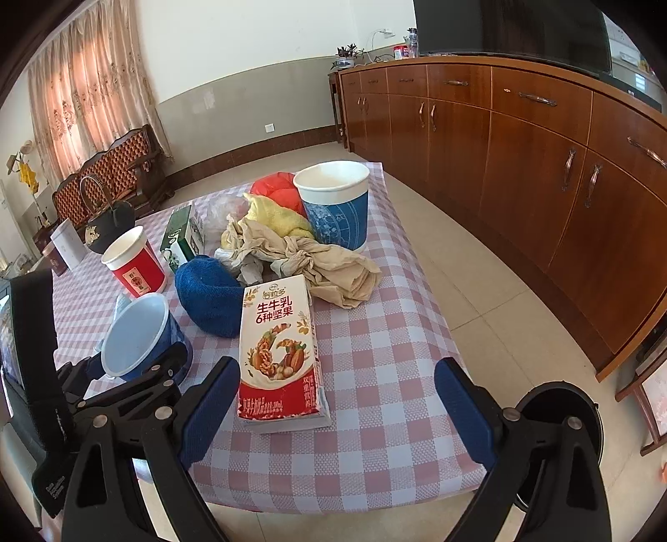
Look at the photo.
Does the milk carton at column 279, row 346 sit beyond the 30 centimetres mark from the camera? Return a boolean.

false

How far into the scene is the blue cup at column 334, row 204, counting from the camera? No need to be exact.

21 centimetres

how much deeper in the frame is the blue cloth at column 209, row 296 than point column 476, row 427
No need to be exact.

13 centimetres

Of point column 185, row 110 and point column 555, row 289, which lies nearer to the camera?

point column 555, row 289

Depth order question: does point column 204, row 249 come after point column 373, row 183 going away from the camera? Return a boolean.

false

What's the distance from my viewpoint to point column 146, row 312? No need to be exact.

19 centimetres

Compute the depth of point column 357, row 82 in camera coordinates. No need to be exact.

137 centimetres

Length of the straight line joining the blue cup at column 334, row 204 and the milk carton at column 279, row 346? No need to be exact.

12 centimetres

